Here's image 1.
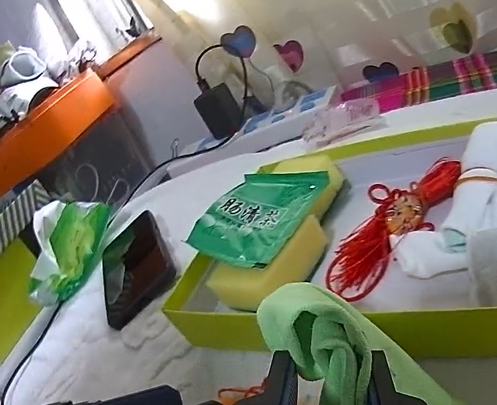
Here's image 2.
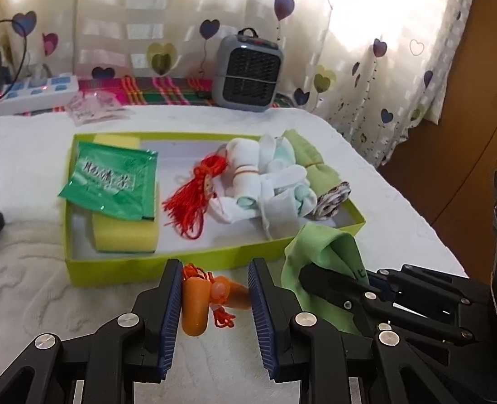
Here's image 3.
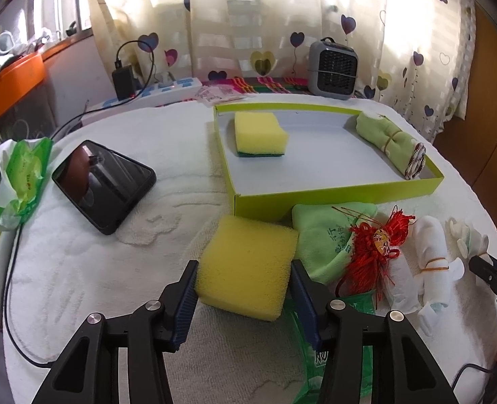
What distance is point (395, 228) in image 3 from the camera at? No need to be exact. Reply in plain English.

The depth of point (395, 228) in image 3 is 15 cm.

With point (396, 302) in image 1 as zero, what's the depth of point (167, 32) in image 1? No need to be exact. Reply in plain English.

The distance from the camera to point (167, 32) in image 1 minus the distance to point (396, 302) in image 1 comes out to 39 cm.

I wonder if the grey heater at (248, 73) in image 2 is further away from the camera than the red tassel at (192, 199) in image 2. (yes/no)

Yes.

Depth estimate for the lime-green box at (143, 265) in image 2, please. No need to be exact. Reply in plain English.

The camera sees the lime-green box at (143, 265) in image 2 at a depth of 17 cm.

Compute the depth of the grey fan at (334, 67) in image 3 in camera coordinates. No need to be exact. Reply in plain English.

The camera is separated from the grey fan at (334, 67) in image 3 by 35 cm.

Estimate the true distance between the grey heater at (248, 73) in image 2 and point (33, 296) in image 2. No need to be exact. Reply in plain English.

A straight line from the grey heater at (248, 73) in image 2 to point (33, 296) in image 2 would be 44 cm long.

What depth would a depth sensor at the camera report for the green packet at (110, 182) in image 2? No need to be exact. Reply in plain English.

Relative to the camera, the green packet at (110, 182) in image 2 sits at a depth of 20 cm.

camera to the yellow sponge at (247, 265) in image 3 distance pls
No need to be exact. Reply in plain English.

The camera sees the yellow sponge at (247, 265) in image 3 at a depth of 11 cm.

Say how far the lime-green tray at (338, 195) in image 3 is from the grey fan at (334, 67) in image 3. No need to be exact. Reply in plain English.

The lime-green tray at (338, 195) in image 3 and the grey fan at (334, 67) in image 3 are 36 cm apart.

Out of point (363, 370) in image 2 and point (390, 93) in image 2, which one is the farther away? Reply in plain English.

Depth comparison of point (363, 370) in image 2 and point (390, 93) in image 2: the farther is point (390, 93) in image 2.

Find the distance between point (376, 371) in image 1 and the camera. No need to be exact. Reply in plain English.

Point (376, 371) in image 1 lies at roughly 10 cm from the camera.

